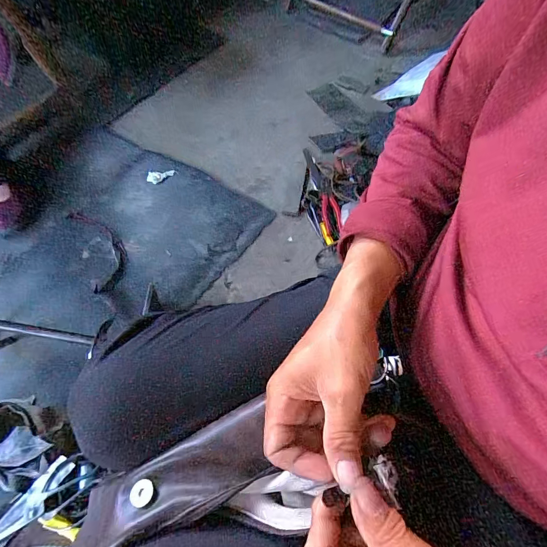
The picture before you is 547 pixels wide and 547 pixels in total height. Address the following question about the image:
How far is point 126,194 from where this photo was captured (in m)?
0.87

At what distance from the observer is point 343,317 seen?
25.4 centimetres

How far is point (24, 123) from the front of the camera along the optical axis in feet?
2.40

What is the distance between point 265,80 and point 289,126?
19.8 cm

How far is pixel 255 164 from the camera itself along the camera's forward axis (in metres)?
0.98

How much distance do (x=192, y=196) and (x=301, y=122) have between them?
470 mm

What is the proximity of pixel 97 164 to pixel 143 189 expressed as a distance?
0.12 metres

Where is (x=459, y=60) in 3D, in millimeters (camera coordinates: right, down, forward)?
(140, -161, 259)

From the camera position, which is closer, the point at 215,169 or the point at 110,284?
the point at 110,284

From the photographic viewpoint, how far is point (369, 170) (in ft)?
2.97

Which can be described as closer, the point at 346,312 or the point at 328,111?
the point at 346,312

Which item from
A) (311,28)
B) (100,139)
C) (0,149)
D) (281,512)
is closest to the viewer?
(281,512)

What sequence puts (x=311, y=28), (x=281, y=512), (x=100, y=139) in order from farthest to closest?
(x=311, y=28) → (x=100, y=139) → (x=281, y=512)

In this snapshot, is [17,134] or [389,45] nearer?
[17,134]

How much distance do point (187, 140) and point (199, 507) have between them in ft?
2.96

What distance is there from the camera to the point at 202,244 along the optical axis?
838 millimetres

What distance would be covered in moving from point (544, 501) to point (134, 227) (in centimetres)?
85.0

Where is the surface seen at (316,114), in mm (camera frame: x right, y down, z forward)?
(142, -520, 1121)

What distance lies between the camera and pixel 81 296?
77.0 cm

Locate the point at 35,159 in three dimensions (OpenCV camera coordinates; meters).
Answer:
(-0.541, -0.260, 0.780)

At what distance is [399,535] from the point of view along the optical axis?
0.612 feet

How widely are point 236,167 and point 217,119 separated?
14.8 cm

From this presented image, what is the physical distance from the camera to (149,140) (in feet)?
3.00
